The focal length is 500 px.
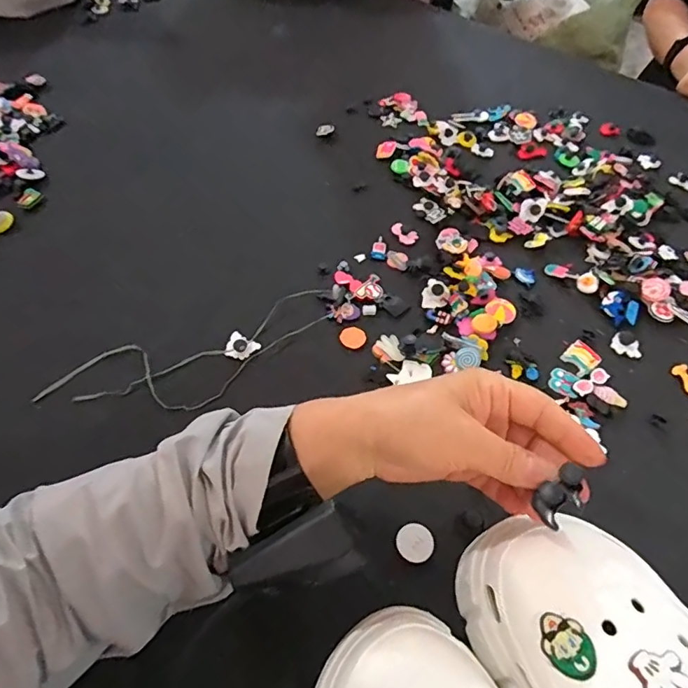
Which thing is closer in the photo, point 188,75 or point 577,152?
point 577,152

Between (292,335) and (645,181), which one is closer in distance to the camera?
(292,335)

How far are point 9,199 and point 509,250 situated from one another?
1.735ft

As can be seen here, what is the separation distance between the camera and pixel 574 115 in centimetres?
66.6

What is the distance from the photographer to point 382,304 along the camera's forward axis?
0.470 metres

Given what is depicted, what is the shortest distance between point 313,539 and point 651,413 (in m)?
0.316

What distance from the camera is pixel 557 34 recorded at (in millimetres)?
1232

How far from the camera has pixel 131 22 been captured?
2.581ft

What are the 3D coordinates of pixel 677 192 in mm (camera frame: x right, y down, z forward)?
(396, -179, 580)

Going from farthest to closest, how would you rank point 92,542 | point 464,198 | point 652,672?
point 464,198 → point 92,542 → point 652,672

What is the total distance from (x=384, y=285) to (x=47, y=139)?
1.538 feet

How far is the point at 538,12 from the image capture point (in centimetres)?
119.0

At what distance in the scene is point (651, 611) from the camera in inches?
9.98

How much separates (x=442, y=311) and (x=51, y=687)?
0.383 m

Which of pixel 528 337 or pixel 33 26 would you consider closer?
pixel 528 337

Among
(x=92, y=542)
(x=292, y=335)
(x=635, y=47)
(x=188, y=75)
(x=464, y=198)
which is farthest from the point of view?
(x=635, y=47)

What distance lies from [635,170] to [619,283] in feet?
0.630

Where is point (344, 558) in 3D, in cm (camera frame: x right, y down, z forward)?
(0.0, 10.7, 25.0)

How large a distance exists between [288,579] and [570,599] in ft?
0.471

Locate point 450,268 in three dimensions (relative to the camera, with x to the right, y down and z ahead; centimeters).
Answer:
(10.7, -7.5, 49.3)

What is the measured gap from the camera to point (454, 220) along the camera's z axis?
0.519m

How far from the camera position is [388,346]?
0.438m

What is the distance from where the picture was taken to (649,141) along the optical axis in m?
0.650
